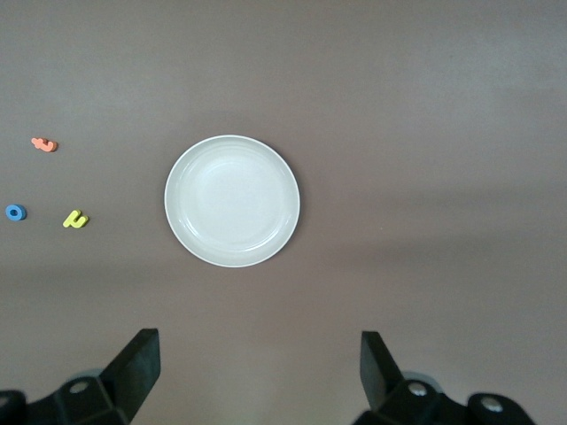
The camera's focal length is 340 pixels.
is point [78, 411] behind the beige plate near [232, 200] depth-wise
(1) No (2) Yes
1
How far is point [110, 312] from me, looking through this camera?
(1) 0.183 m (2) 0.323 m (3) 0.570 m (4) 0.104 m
3
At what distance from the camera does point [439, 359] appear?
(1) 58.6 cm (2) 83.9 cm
1
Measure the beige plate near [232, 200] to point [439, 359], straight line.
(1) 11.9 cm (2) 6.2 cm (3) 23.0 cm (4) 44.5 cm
4
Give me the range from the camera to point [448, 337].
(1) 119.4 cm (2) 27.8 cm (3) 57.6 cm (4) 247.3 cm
3
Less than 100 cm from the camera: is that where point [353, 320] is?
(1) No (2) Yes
2
